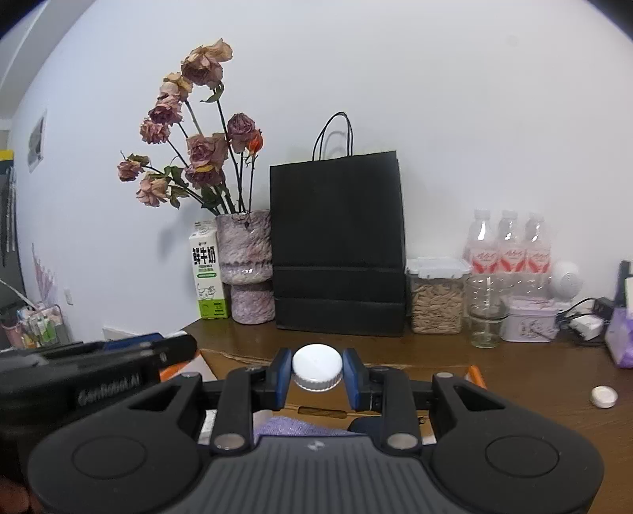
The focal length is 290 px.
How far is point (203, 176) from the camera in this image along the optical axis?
47.9cm

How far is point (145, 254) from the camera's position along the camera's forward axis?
843 mm

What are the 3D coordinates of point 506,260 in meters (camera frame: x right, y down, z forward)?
(0.359, -0.047, 0.476)

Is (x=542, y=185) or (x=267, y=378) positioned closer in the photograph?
(x=267, y=378)

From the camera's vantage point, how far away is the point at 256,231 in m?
0.572

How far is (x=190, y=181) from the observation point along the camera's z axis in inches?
19.06

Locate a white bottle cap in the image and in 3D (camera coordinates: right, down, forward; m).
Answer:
[317,365], at (0.000, 0.035, 0.127)

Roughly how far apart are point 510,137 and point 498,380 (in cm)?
46.6

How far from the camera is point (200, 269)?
0.647 metres

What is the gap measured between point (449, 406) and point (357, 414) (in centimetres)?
26.8

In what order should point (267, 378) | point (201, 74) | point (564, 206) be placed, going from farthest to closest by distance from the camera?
point (564, 206) → point (201, 74) → point (267, 378)

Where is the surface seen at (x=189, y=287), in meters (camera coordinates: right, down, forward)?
(-0.376, 0.007, 0.807)

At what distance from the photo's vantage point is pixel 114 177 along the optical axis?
0.819 metres

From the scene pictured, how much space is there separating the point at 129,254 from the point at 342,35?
93.2cm

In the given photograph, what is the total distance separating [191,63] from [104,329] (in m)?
1.197

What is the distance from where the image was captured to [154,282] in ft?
2.813

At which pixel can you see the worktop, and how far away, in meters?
[533, 380], 0.316 meters

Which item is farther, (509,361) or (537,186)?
(537,186)

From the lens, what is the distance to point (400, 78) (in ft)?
1.594
